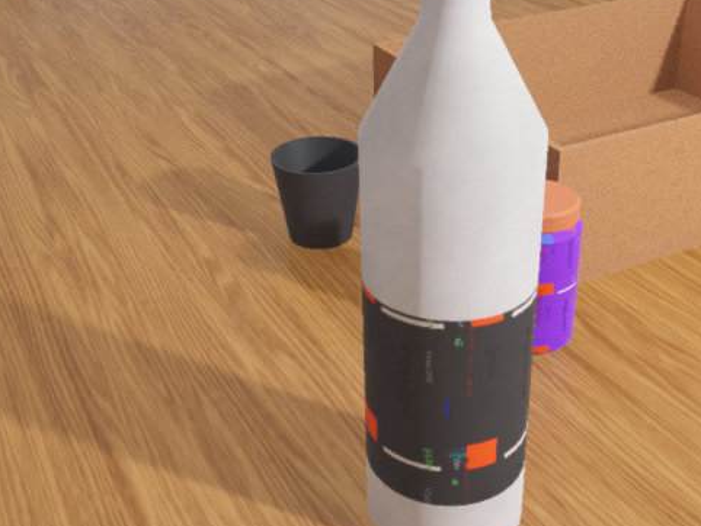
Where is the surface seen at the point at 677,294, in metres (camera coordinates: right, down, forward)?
(0.252, 0.024, 0.746)

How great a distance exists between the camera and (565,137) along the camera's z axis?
1007 millimetres

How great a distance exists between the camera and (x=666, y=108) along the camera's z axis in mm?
1069

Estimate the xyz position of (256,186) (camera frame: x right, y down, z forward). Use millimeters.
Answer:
(-92, -75, 931)

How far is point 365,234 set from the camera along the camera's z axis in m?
0.457

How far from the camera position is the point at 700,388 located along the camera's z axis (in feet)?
2.120

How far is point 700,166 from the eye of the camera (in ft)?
2.508

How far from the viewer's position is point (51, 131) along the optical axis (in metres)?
1.070

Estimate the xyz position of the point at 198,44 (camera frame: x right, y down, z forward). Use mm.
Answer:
(-215, -310, 1337)

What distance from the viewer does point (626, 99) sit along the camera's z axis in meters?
1.096

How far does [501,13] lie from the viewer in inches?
56.07

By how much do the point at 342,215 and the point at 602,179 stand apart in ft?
0.707

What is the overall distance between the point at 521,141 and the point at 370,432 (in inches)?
7.38

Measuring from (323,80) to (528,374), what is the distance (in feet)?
2.505

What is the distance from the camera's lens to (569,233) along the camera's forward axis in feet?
2.090
